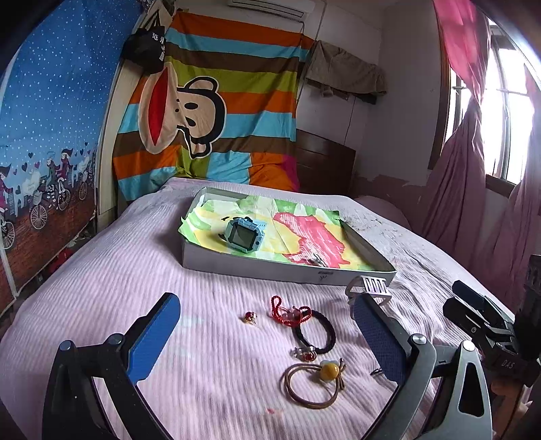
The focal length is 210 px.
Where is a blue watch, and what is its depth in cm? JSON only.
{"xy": [243, 234], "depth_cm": 29.3}
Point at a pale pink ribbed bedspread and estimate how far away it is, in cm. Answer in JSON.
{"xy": [215, 381], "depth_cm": 12.3}
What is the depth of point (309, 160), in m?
1.69
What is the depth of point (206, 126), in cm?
130.0
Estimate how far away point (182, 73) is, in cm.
108.9
